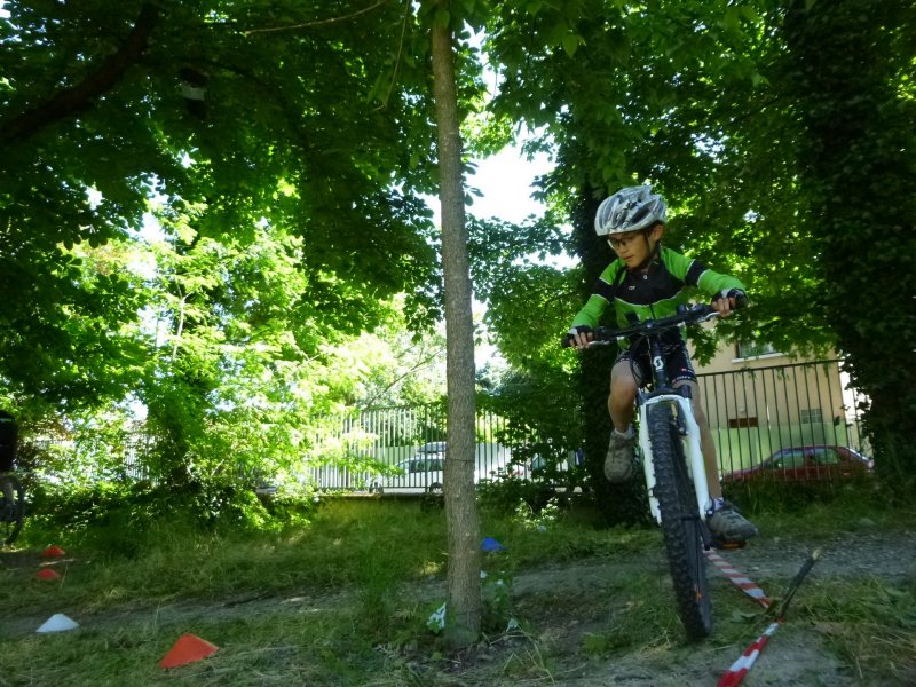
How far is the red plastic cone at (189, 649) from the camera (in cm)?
377.9
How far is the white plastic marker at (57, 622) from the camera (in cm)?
552.0
